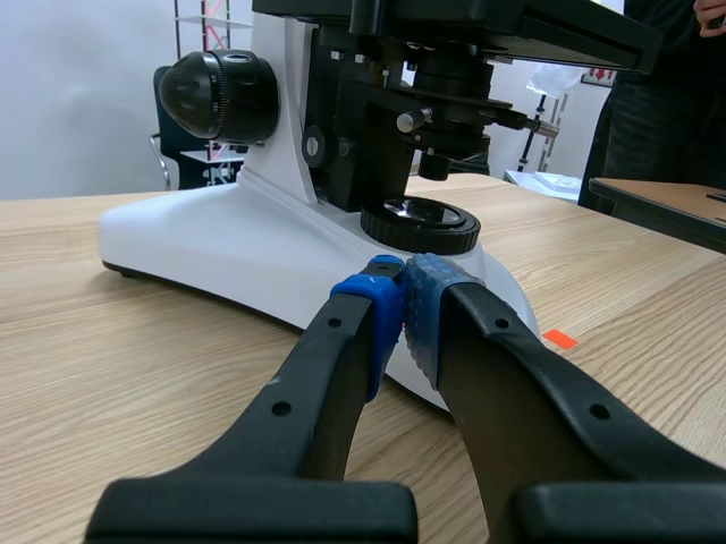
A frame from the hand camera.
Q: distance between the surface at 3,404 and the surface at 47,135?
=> Roughly 45.2 in in a straight line.
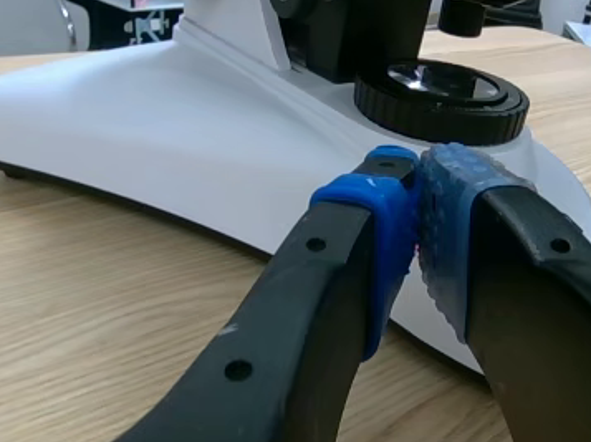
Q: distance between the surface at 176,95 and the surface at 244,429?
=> Roughly 9.0 in in a straight line.
